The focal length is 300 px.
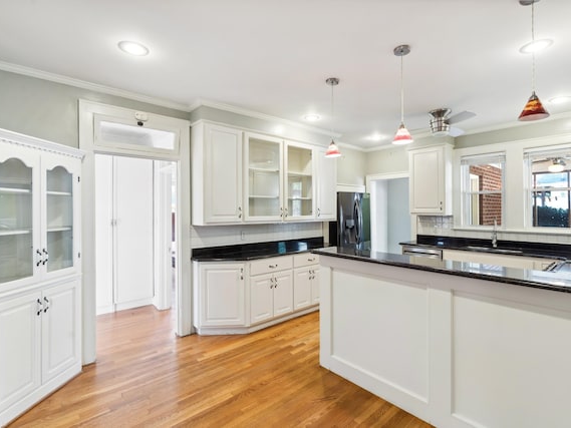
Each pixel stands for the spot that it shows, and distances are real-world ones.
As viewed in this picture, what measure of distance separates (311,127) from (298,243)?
5.75ft

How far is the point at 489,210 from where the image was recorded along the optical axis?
4.46 meters

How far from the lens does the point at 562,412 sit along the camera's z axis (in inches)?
58.5

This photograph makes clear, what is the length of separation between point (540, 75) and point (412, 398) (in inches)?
117

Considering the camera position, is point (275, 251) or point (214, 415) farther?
point (275, 251)

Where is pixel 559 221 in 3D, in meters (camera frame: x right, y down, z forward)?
(3.60, 0.09, 3.81)

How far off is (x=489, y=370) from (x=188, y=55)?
3.02 m

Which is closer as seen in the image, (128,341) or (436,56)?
(436,56)

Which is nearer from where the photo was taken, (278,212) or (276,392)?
(276,392)

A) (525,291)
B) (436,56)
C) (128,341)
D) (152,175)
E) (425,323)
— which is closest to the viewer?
(525,291)

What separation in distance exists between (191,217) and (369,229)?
10.7 ft

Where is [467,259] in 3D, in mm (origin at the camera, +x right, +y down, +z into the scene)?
(2471, 612, 3995)

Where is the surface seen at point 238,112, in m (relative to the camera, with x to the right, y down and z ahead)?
(-0.57, -1.24, 3.72)

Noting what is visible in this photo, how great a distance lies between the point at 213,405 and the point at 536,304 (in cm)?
222

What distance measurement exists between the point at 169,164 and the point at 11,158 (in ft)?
7.20

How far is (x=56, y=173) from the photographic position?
271 centimetres

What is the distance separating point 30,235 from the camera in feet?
7.98

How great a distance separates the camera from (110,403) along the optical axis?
234cm

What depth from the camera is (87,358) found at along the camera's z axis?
2957mm

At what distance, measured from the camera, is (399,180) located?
6.38 m

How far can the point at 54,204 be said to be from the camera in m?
2.75

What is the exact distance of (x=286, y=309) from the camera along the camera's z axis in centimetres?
397

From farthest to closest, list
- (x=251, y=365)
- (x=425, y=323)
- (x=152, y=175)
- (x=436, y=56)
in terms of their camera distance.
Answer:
(x=152, y=175)
(x=251, y=365)
(x=436, y=56)
(x=425, y=323)
